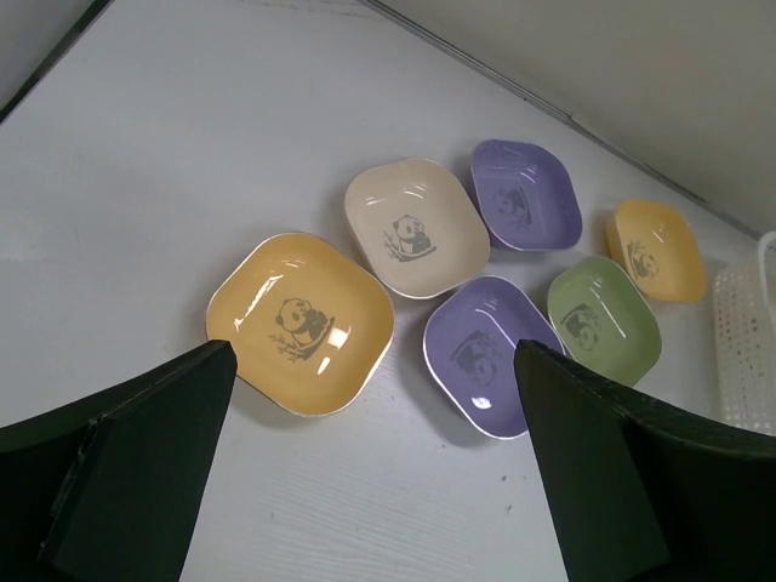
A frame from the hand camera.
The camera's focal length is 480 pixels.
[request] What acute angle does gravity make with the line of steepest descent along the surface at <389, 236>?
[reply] Around 87 deg
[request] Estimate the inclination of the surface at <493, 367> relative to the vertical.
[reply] Around 89 deg
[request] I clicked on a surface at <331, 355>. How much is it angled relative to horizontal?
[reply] Around 6 deg
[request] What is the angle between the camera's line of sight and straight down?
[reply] Around 29 deg
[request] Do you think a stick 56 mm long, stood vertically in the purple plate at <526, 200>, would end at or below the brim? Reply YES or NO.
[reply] NO
